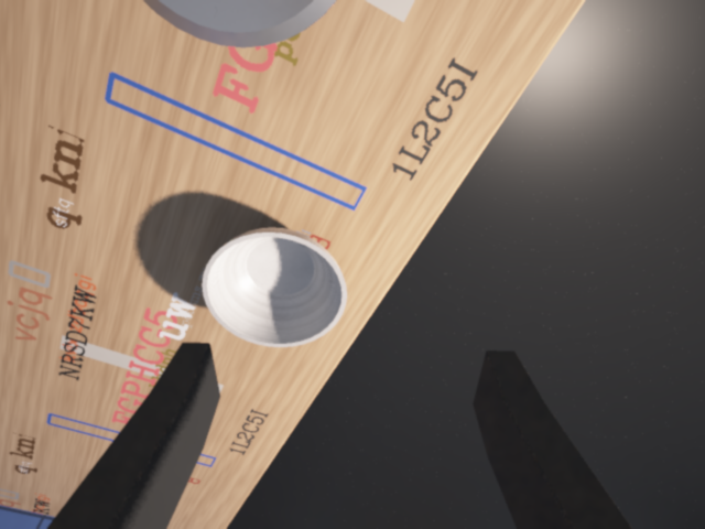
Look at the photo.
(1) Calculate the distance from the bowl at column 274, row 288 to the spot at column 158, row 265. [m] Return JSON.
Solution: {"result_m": 0.08}
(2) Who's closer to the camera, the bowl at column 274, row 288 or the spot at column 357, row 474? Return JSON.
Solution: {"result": "bowl at column 274, row 288"}
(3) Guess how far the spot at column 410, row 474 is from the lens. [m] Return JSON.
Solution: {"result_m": 1.75}
